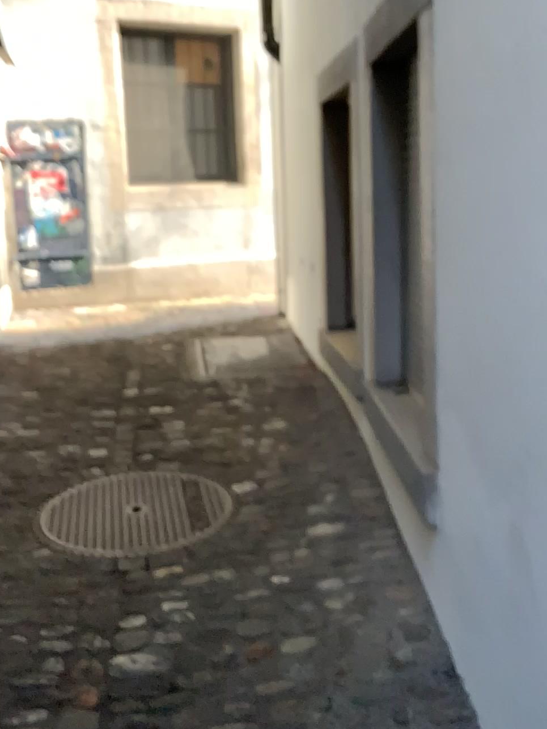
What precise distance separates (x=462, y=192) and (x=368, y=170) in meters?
1.53

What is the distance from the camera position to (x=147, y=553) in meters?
2.94

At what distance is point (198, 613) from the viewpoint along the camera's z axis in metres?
2.56

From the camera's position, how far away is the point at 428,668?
2213 mm

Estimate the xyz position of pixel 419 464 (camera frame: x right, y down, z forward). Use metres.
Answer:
(0.39, 0.27, 2.47)

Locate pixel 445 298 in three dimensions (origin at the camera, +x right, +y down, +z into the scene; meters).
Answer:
(0.40, -0.15, 2.12)

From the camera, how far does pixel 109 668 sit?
2.30 m

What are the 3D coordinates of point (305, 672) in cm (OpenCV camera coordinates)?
(8, 74, 224)

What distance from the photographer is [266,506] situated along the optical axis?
3.23 m

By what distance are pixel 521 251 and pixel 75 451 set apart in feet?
8.88

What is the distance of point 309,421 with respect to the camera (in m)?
4.12

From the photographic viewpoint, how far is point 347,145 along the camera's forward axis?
3.97m

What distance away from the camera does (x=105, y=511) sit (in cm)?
327

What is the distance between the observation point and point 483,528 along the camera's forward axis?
1884mm
